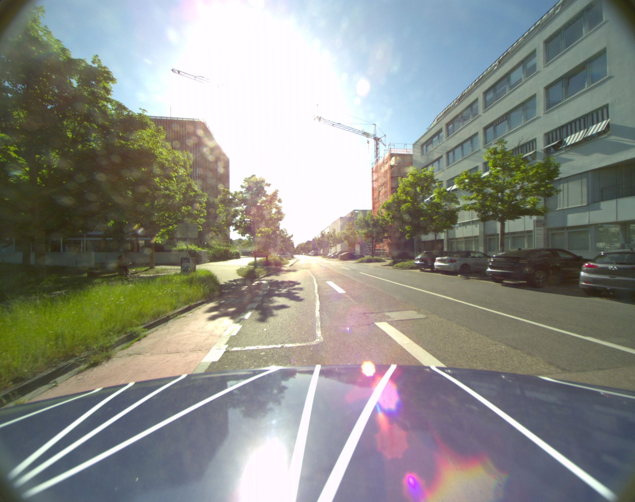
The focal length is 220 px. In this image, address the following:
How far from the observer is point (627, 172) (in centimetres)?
1357

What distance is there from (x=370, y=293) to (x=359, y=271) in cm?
835

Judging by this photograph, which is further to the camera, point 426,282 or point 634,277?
point 426,282

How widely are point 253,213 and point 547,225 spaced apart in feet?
72.9

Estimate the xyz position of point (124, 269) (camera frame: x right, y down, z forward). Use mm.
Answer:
(-11140, 937, 12766)

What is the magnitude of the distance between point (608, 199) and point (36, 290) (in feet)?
97.6

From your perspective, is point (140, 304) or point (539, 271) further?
point (539, 271)

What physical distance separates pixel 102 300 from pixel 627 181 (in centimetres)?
2564

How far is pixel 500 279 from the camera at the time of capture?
363 inches

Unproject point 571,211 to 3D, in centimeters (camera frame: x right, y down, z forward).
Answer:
(1759, -295, 1555)

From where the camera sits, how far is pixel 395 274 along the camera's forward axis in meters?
14.5

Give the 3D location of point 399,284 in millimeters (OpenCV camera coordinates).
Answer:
(3741, 1450, 10380)

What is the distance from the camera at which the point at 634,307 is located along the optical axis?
610 centimetres

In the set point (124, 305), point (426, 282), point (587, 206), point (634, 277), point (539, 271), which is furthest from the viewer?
point (587, 206)

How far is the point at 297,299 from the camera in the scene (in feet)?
25.3

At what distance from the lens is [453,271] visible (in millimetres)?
12924

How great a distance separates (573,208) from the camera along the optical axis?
1537 cm

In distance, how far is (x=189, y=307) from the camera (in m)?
6.49

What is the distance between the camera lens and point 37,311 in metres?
4.23

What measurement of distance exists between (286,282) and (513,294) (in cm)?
975

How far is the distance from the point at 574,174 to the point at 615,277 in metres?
14.2

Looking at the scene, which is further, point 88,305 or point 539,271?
point 539,271

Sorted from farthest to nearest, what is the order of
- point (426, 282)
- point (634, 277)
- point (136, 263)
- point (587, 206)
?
point (136, 263) > point (587, 206) > point (426, 282) > point (634, 277)
